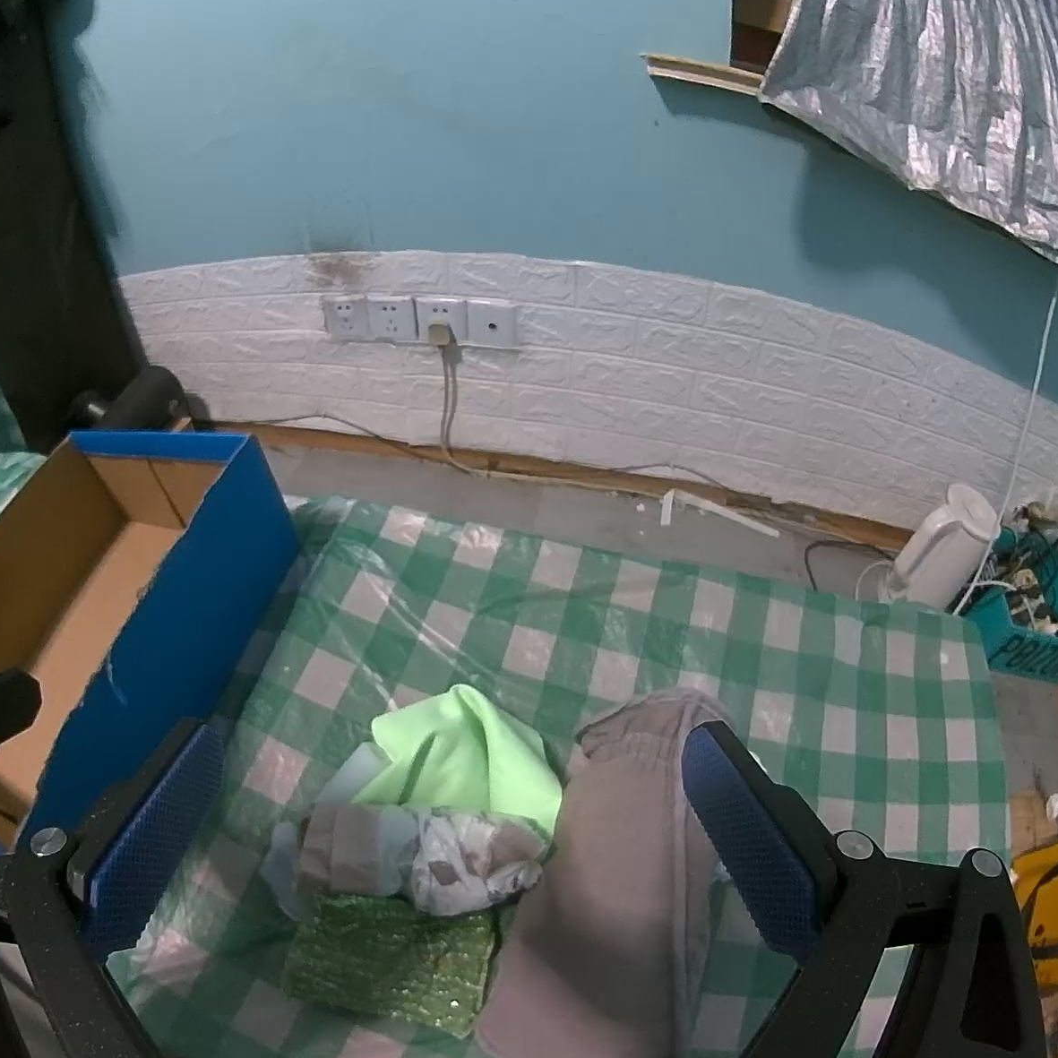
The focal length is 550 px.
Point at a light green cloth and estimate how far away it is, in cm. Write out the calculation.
Position in the image: (458, 752)
Opposite edges: (372, 735), (551, 770)
Span in the image = sqrt((551 - 372)^2 + (770 - 735)^2) = 182 px
Real span: about 9.7 cm
Distance from the camera = focal length * real span / span in the image = 550 * 9.7 / 182 = 29.3 cm
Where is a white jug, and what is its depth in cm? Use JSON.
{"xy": [916, 574], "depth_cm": 65.1}
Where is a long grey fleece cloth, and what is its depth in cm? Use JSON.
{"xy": [592, 1002], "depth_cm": 18.5}
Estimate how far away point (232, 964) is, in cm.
23.1
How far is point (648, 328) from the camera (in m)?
0.732
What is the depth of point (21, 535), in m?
0.364
